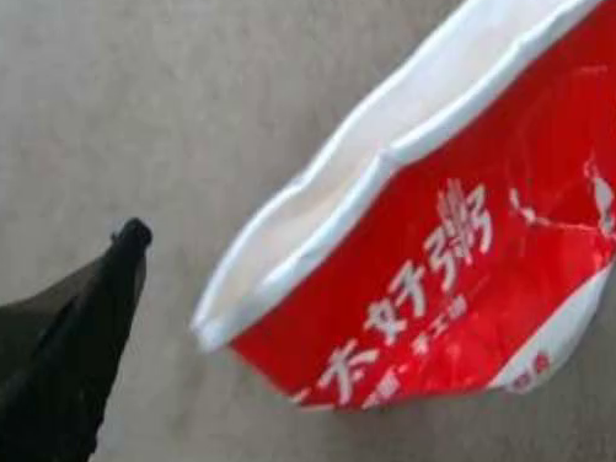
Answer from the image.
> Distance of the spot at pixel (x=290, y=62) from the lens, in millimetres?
Estimated at 236 millimetres.
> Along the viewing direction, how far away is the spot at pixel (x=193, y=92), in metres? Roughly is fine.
Close to 0.24 metres.
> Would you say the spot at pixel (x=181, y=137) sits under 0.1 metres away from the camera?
no
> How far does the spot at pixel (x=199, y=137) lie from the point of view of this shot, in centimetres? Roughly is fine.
Roughly 24 centimetres.
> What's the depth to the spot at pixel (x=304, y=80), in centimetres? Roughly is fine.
23 centimetres from the camera.
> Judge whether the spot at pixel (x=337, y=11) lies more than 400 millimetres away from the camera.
no
